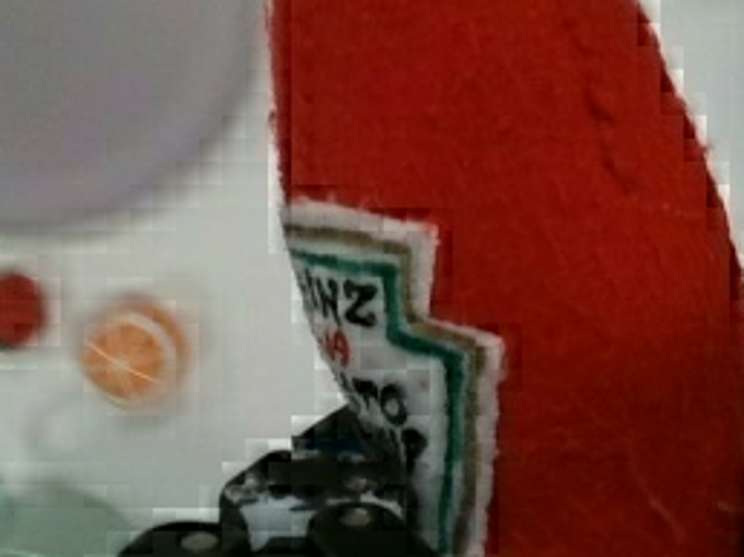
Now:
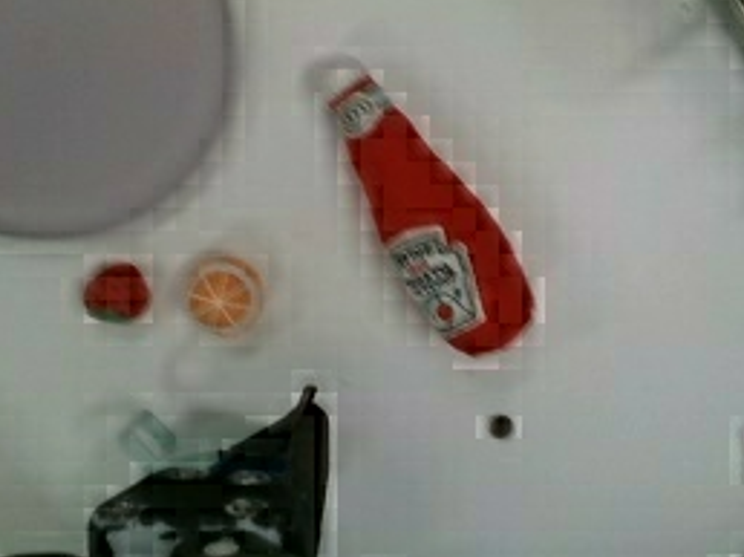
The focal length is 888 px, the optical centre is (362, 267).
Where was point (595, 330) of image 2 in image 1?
hidden
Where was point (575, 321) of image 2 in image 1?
hidden
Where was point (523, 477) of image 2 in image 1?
hidden
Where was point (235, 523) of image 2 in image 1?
on the gripper
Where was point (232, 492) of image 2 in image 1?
on the gripper
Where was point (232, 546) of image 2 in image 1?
on the gripper
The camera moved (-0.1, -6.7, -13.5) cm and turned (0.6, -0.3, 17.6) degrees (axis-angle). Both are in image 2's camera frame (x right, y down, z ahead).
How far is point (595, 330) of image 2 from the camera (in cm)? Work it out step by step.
Same point in image 1: hidden, so can't triangulate
Estimated depth ≈ 53.3 cm
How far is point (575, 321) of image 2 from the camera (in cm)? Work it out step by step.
Same point in image 1: hidden, so can't triangulate
Estimated depth ≈ 53.3 cm
